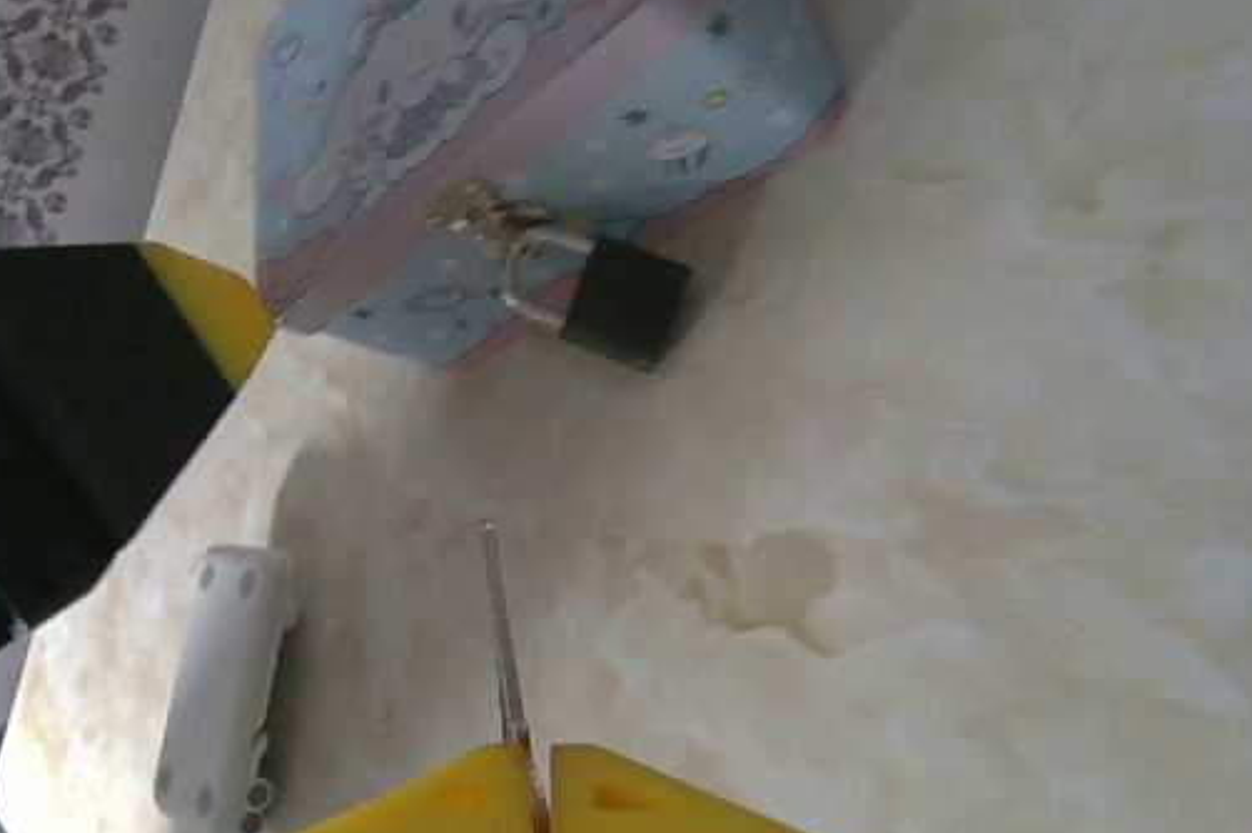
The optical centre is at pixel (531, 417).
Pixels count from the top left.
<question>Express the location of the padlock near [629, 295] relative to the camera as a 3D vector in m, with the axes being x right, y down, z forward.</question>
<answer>(0.027, -0.034, 0.268)</answer>
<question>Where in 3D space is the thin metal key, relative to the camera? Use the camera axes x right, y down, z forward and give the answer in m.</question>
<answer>(0.001, 0.031, 0.078)</answer>
